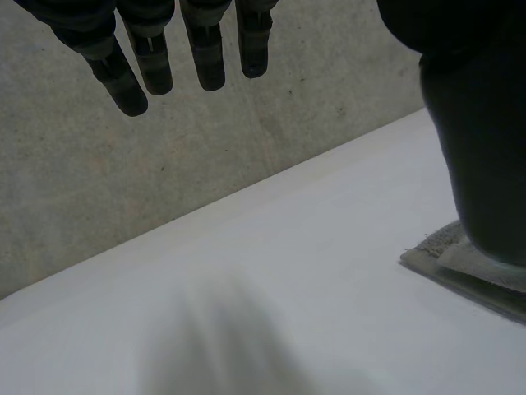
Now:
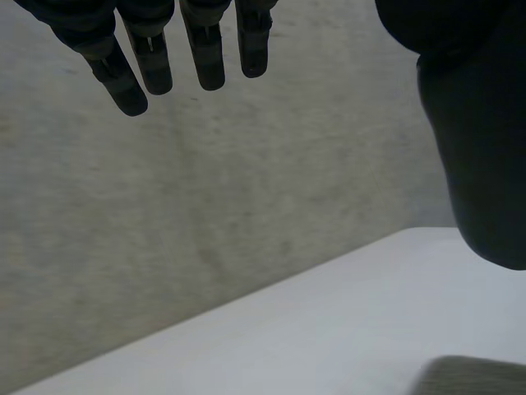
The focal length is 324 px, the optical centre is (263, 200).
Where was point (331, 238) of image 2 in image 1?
[387, 102]
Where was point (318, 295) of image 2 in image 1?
[379, 148]
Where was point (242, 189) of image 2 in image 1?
[294, 54]
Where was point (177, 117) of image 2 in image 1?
out of view
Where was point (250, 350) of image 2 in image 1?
[323, 188]
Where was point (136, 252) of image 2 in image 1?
[204, 122]
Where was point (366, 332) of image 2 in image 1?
[434, 161]
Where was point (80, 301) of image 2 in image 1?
[164, 168]
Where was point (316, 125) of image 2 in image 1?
out of view
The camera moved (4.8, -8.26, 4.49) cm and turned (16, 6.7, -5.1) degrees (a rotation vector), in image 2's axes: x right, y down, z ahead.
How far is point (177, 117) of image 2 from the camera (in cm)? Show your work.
Match in image 1: out of view, so can't triangulate
Depth ≈ 64.0 cm
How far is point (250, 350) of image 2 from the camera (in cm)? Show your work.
Match in image 1: (323, 188)
Lens distortion: small
With the camera's turn undone = (323, 188) rotated by (-16, -6.7, 5.1) degrees = (282, 283)
Disparity in y = 283 − 350 = -67 px
Pixels from centre = 283 − 200 = 83 px
Depth = (focal length × move down − pixels from centre × move ahead) ÷ disparity = (324 × (-8.26) − 83 × 4.49) ÷ (-67) = (-2676.24 − 372.67) ÷ (-67) = -3048.91 ÷ (-67) = 45.5 cm
